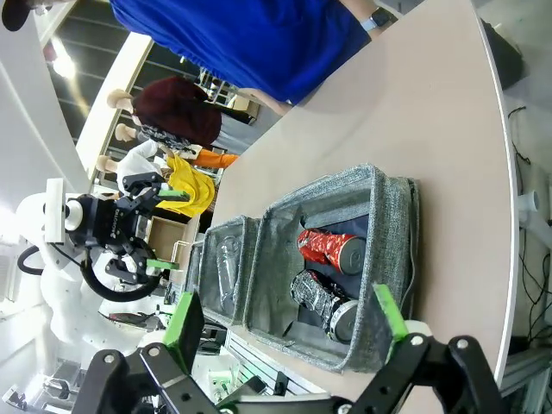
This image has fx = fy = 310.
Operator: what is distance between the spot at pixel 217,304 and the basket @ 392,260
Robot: 24.7 inches
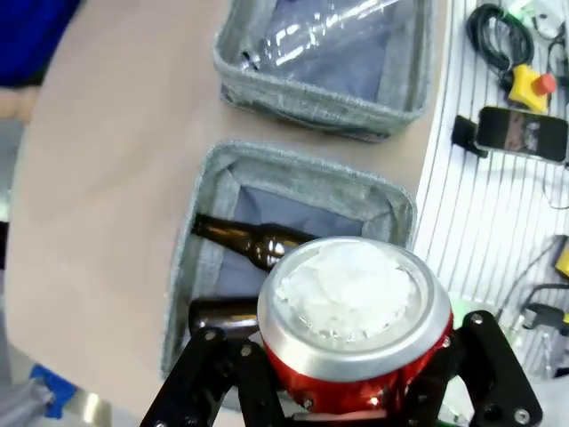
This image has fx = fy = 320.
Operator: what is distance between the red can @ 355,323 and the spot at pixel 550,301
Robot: 27.5 inches
